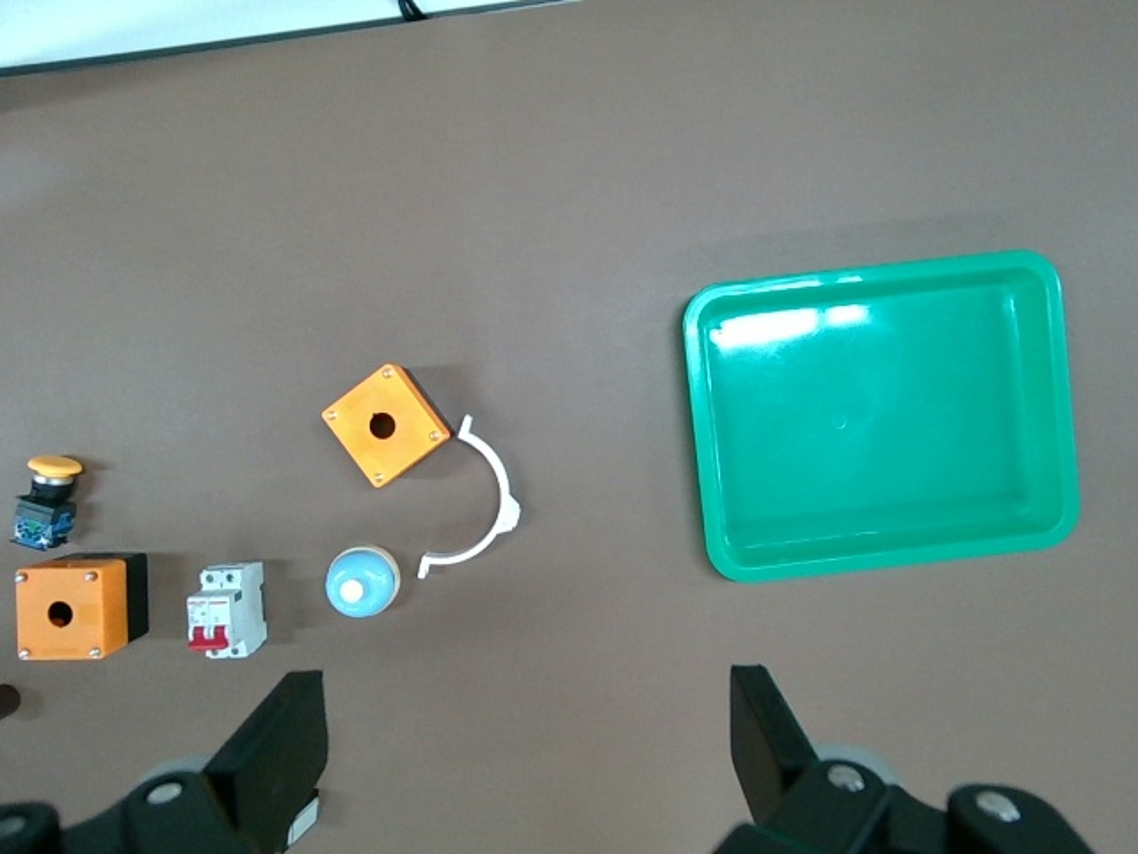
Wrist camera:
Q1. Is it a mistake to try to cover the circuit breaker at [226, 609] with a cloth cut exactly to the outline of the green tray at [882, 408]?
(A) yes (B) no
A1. (B) no

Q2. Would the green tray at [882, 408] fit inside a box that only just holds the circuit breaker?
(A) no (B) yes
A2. (A) no

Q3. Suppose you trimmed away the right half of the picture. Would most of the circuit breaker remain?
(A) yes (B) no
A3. (A) yes

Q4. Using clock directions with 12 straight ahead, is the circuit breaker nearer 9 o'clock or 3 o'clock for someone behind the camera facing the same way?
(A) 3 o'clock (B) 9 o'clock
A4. (B) 9 o'clock

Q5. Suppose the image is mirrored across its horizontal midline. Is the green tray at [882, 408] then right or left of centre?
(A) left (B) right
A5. (B) right

